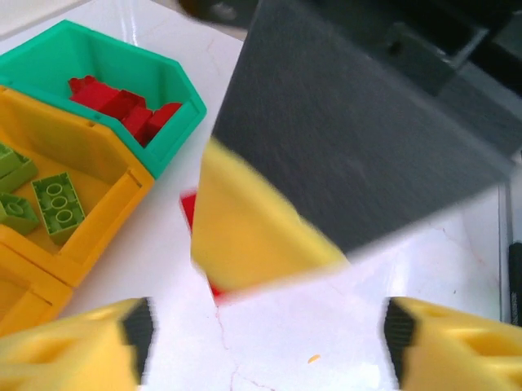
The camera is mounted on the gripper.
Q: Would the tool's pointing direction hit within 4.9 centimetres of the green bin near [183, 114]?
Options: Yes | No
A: No
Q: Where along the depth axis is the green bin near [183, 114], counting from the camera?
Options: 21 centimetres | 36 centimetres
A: 36 centimetres
